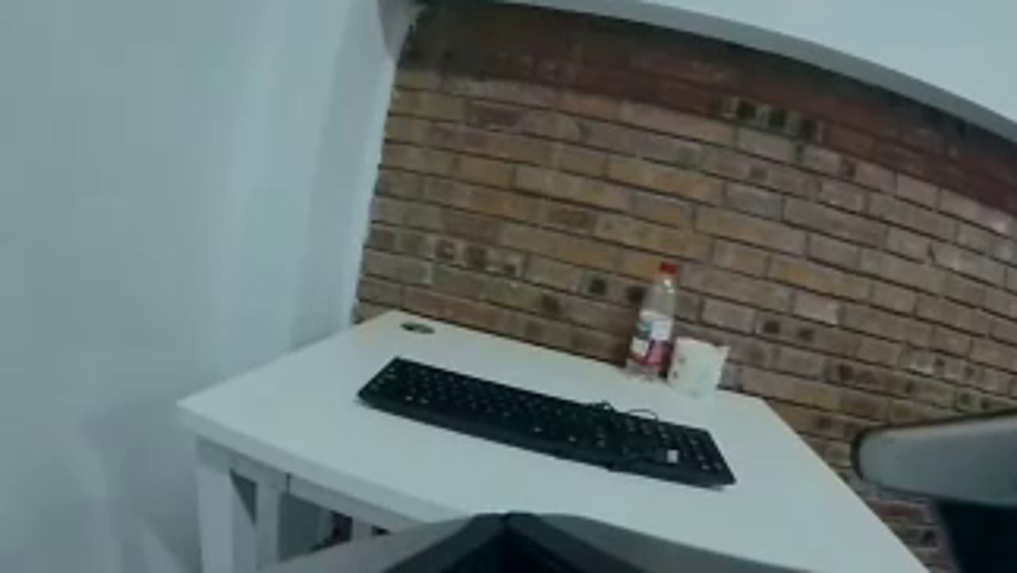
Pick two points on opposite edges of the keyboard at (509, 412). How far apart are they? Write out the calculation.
Actual size ≈ 43.7 cm
Endpoints: (370, 378), (727, 467)
Size in the image = √((727 - 370)² + (467 - 378)²) = 368 px
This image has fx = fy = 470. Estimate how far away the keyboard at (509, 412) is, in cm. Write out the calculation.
Depth = focal length · actual size / size in the image = 470 · 43.7 / 368 = 55.8 cm
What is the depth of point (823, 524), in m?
0.439
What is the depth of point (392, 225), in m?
0.999
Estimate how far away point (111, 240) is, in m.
0.571
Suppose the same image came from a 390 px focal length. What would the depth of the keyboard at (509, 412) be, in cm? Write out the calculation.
Depth = focal length · actual size / size in the image = 390 · 43.7 / 368 = 46.3 cm
